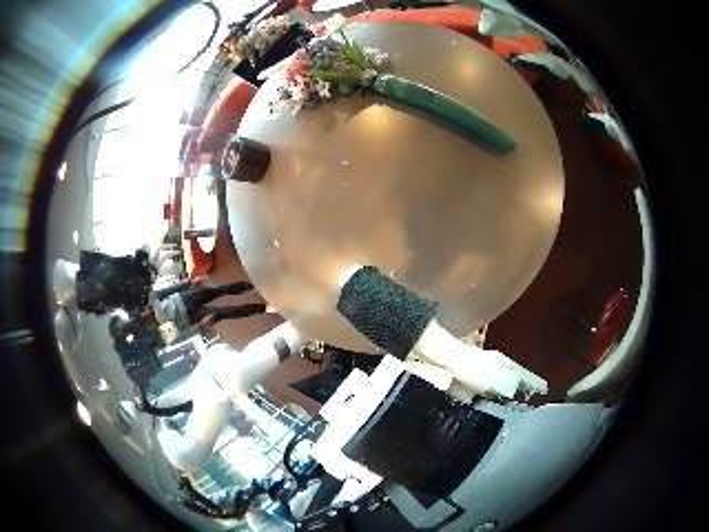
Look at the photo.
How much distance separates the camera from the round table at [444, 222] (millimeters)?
235 mm

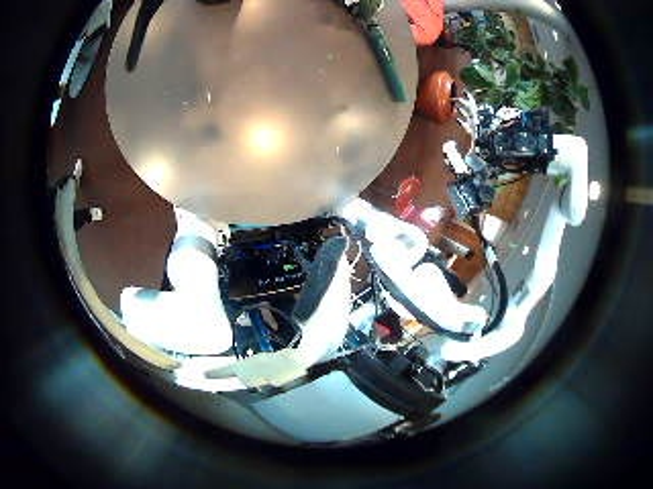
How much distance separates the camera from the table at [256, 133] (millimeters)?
273 mm

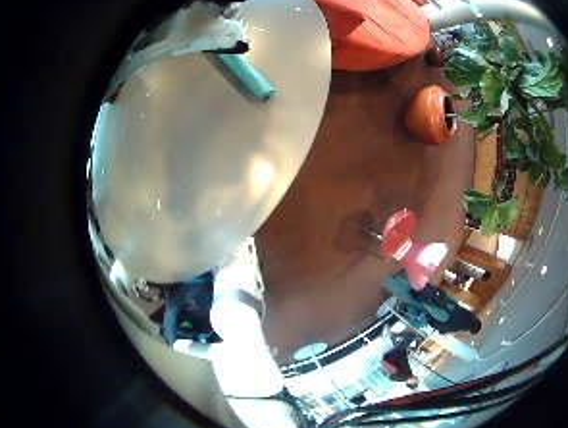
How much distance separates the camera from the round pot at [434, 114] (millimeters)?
558 mm

